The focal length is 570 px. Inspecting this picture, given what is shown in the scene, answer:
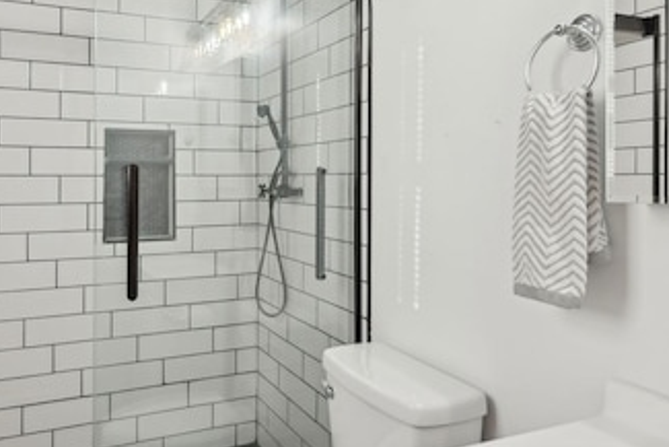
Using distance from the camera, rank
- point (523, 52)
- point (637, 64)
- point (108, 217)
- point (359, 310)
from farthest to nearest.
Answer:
point (359, 310) > point (108, 217) > point (523, 52) > point (637, 64)

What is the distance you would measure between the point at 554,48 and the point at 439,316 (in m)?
0.75

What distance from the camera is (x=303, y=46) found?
191 cm

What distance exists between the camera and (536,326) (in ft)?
4.53

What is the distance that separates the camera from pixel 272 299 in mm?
1986

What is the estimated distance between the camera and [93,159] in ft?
7.54

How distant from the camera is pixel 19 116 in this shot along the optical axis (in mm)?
2139

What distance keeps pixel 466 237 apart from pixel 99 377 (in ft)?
3.72

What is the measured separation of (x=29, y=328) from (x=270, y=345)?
3.45 feet

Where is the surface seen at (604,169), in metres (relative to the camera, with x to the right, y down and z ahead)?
(0.52, -0.11, 1.21)

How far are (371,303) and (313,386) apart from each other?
1.21 ft

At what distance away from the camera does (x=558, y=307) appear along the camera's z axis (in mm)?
1320

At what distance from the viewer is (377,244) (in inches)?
75.0

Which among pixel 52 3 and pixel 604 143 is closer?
pixel 604 143

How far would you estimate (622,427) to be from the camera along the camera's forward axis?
1175mm

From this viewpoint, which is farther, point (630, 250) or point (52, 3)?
point (52, 3)

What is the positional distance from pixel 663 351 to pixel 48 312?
2.11 m

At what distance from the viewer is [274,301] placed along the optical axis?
1992 millimetres

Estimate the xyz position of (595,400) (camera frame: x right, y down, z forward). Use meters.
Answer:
(0.52, 0.36, 1.27)

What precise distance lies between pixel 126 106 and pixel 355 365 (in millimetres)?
990

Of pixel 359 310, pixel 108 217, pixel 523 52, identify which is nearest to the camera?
pixel 523 52

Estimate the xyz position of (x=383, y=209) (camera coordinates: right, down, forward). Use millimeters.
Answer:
(144, -49, 1871)

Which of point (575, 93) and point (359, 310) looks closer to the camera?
point (575, 93)
